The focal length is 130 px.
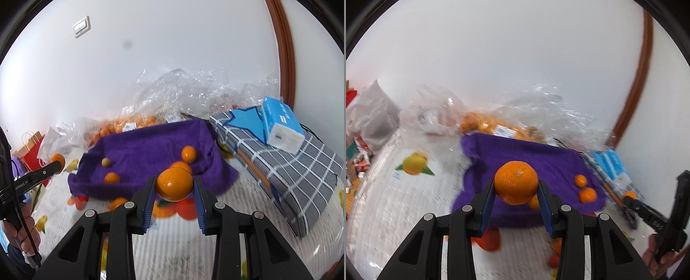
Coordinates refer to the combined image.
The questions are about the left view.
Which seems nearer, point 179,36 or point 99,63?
point 179,36

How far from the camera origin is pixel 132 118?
1.497 feet

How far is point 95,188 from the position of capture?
0.225 meters

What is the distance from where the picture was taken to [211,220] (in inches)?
2.60

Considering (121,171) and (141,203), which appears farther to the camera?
(121,171)

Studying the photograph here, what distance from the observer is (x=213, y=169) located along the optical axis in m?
0.214

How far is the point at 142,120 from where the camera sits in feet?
1.416

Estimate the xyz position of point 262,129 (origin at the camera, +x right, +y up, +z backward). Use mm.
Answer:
(216, 42, -272)

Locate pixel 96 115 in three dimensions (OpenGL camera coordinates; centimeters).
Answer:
(-36.8, 14.6, -53.0)

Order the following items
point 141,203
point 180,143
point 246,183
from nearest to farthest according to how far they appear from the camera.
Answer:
point 141,203, point 246,183, point 180,143

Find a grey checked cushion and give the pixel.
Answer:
(301, 172)

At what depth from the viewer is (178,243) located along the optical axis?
0.152m

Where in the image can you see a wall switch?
(81, 26)

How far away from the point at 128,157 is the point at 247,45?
22.48 inches

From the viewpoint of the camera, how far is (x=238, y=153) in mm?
242

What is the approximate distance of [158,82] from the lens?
1.436 ft

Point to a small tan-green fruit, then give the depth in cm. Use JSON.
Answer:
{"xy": [105, 162], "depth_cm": 30.7}

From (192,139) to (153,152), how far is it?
0.342ft

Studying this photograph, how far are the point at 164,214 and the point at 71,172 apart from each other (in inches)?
14.05

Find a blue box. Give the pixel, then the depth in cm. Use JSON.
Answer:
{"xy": [281, 127], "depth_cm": 19.1}

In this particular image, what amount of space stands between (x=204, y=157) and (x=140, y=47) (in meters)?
0.438
